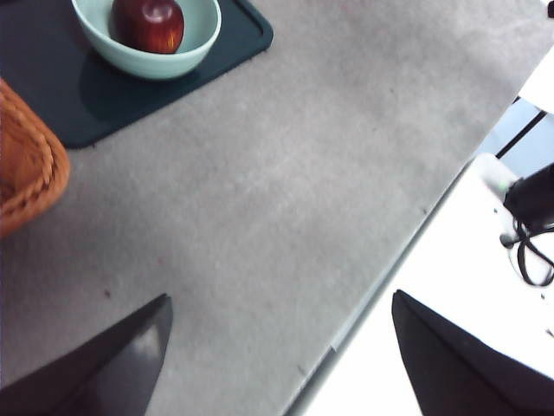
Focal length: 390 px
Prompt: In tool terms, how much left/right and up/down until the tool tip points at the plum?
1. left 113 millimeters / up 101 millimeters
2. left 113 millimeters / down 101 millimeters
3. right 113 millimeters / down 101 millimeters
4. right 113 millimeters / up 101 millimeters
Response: 1

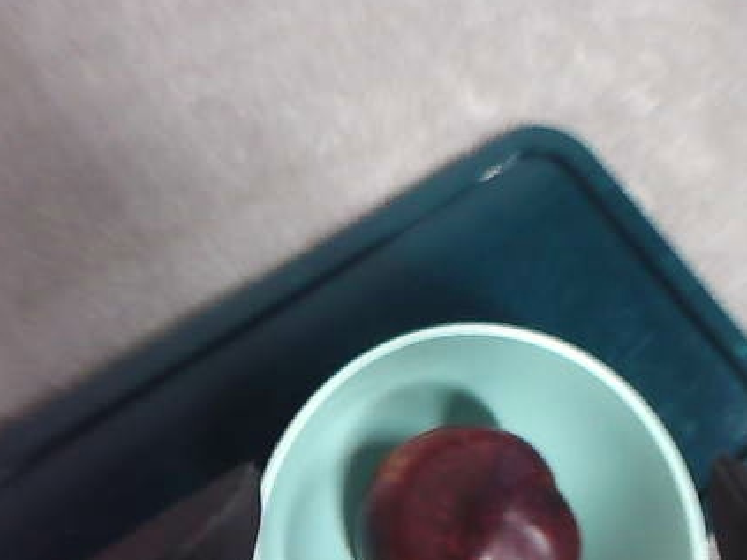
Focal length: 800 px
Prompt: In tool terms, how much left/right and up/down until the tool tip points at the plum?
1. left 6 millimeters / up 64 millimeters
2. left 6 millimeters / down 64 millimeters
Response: 2

